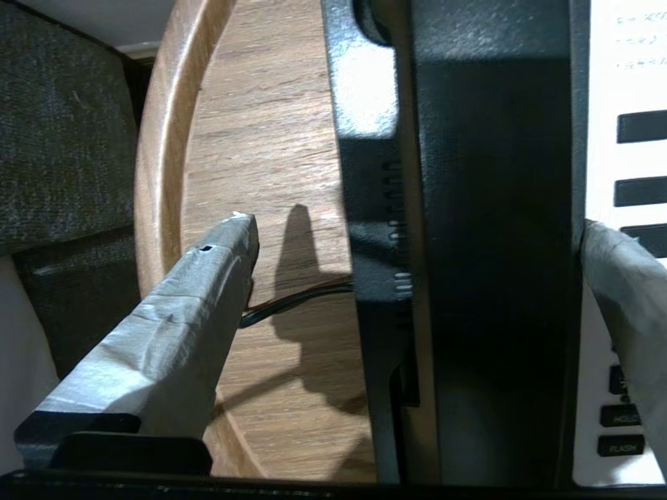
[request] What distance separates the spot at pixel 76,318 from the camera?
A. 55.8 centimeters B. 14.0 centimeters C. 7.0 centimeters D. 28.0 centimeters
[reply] A
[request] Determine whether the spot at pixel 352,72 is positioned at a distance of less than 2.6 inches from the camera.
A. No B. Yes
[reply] A
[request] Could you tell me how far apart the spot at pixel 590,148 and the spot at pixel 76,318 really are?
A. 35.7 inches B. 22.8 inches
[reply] B
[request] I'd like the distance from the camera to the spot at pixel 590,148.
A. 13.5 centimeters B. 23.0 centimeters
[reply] A
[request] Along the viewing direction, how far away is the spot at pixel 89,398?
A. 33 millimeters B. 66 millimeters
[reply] B
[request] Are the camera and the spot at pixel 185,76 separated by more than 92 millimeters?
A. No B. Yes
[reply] B
